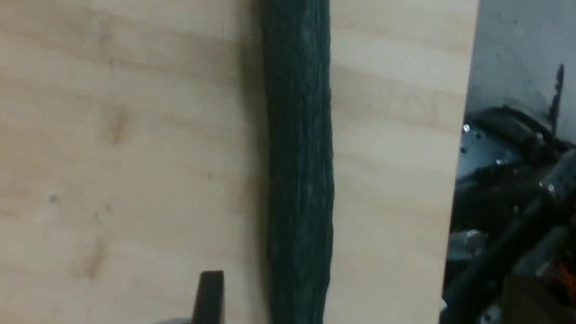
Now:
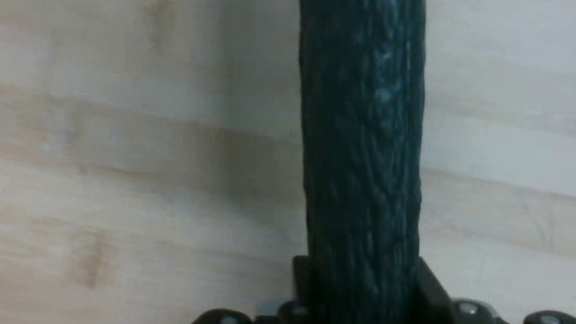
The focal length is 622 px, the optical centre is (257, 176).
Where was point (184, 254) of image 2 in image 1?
[183, 123]
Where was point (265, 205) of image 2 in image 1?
[240, 92]
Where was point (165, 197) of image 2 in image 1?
[170, 83]
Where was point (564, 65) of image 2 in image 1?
[440, 5]
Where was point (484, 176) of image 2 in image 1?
[389, 78]
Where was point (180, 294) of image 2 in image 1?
[179, 151]
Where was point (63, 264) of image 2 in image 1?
[96, 127]
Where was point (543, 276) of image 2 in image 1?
[429, 146]
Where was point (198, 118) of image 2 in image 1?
[193, 29]
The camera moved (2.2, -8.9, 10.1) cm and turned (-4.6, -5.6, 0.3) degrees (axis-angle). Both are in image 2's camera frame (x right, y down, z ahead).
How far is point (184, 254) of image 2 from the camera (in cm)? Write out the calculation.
Same point in image 1: (183, 123)
Lens distortion: small
With the camera's turn undone = (183, 123) rotated by (4.6, 5.6, -0.3) degrees = (243, 73)
Parallax in y = 73 − 254 = -181 px
Pixels from centre = 73 − 176 = -103 px
Depth = (focal length × move down − pixels from centre × move ahead) / parallax = (622 × (-8.9) − (-103) × 10.1) / (-181) = (-5535.8 − (-1040.3)) / (-181) = -4495.5 / (-181) = 24.8 cm
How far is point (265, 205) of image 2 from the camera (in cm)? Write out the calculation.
Same point in image 1: (240, 92)
Lens distortion: small
With the camera's turn undone = (240, 92) rotated by (4.6, 5.6, -0.3) degrees = (301, 40)
Parallax in y = 40 − 205 = -165 px
Pixels from centre = 40 − 176 = -136 px
Depth = (focal length × move down − pixels from centre × move ahead) / parallax = (622 × (-8.9) − (-136) × 10.1) / (-165) = (-5535.8 − (-1373.6)) / (-165) = -4162.2 / (-165) = 25.2 cm
